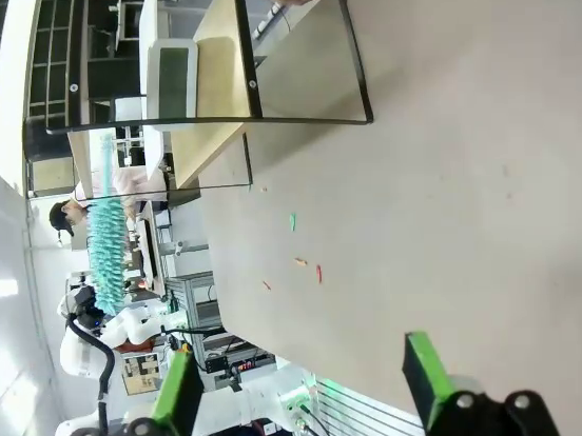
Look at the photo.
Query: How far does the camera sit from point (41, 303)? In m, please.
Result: Roughly 4.924 m from the viewpoint.
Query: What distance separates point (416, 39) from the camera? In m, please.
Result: Point (416, 39) sits about 0.370 m away.
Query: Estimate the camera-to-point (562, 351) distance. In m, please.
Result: Roughly 0.260 m from the viewpoint.
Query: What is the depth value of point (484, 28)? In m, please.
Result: Roughly 0.295 m.
